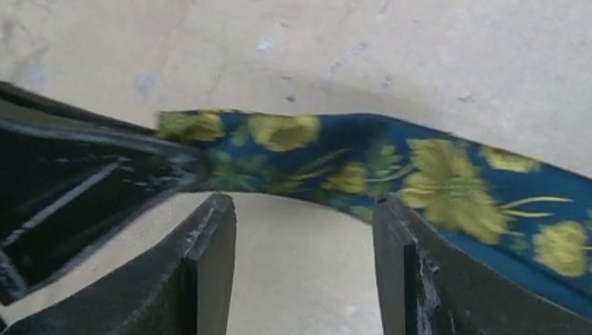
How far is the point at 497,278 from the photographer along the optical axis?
0.09 metres

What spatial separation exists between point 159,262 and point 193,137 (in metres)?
0.15

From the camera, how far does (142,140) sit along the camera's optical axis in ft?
0.77

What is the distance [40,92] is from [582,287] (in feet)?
1.12

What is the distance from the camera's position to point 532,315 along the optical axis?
0.252ft

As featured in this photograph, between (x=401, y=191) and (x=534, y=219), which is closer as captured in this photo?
(x=534, y=219)

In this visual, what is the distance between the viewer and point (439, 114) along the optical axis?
249mm

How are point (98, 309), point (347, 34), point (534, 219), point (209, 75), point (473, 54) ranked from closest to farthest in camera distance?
point (98, 309), point (534, 219), point (473, 54), point (347, 34), point (209, 75)

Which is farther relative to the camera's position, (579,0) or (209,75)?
(209,75)

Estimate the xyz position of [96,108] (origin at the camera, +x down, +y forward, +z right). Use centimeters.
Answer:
(-3.5, 37.4, -11.7)

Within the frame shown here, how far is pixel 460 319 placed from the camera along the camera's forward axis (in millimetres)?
75

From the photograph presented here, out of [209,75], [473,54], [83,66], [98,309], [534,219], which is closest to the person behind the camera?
[98,309]

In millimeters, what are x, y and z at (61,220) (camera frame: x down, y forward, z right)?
(19, 228, -83)

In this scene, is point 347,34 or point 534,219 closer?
point 534,219

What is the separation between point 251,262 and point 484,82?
0.441ft

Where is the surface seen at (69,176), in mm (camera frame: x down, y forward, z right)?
(3, 224, -80)

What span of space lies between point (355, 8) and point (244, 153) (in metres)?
0.09

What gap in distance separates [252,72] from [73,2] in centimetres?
16.2

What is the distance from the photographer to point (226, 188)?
0.857ft

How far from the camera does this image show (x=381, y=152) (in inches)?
9.77

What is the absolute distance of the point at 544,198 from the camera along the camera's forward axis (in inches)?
8.31

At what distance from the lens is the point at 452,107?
24.6 centimetres

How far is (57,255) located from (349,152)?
0.376ft
